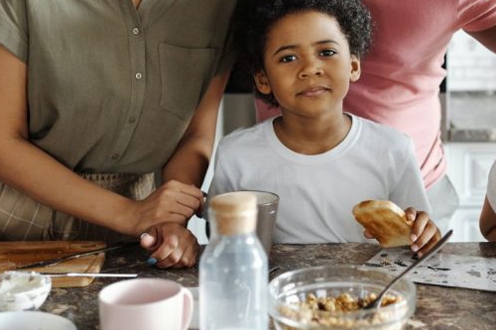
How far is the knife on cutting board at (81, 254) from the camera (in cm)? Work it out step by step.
Opposite edges: (13, 269), (136, 243)
True span ≈ 19.6 cm
Span in pixels = √((136 − 13)² + (269 − 243)²) = 126 px
Focal length ≈ 860 px
Distance = focal length × true span ÷ span in pixels = 860 × 19.6 ÷ 126 = 133.8 cm
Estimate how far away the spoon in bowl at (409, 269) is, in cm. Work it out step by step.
Opposite edges: (366, 309), (452, 230)
True span ≈ 14.8 cm
Span in pixels = √((452 − 366)² + (309 − 230)²) = 117 px
Distance = focal length × true span ÷ span in pixels = 860 × 14.8 ÷ 117 = 108.8 cm
